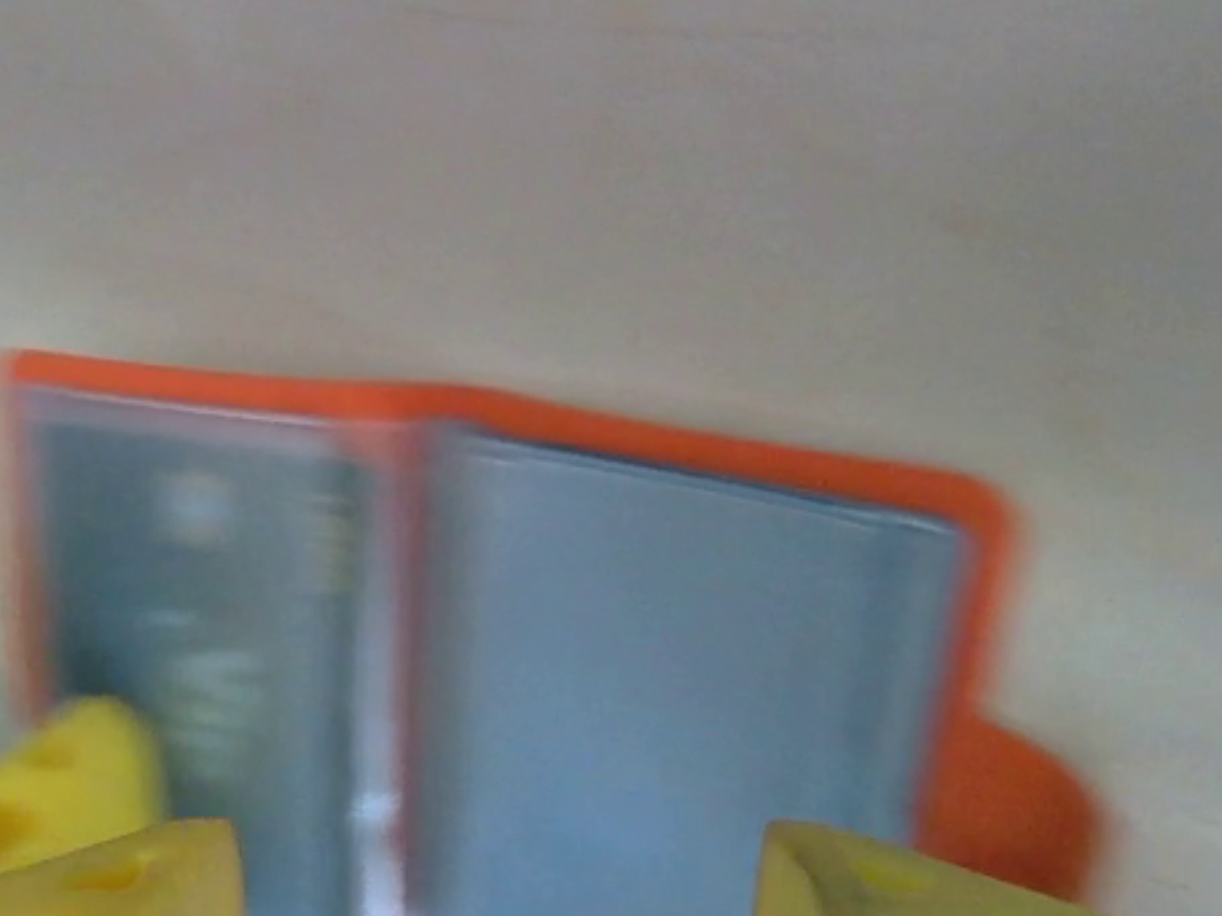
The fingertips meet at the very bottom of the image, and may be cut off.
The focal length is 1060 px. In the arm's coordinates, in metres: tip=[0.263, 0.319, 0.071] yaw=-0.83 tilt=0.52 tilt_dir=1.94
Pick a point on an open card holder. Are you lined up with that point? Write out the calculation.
Open card holder: pixel (651, 680)
Going straight down, the gripper lands at: (678, 664)
Gap right in the image ≈ -0.003 m
Gap up in the image ≈ -0.003 m
Image right, in the arm's axes = (cos(yaw), sin(yaw)) = (cos(-0.83), sin(-0.83)) = (0.675, -0.738)
Image up, in the arm's axes = (-sin(yaw), cos(yaw)) = (0.738, 0.675)
Move = gap right × image right + gap up × image up = -0.003 × (0.675, -0.738) + (-0.003) × (0.738, 0.675) = (-0.004, 0.000) m
Target = tip + move = (0.263, 0.319) + (-0.004, 0.000) = (0.259, 0.319) m
Distance to move = √((-0.004)² + 0.000²) = 0.004 m
Lined up (within 0.02 m)? 0.004 < 0.02, so yes
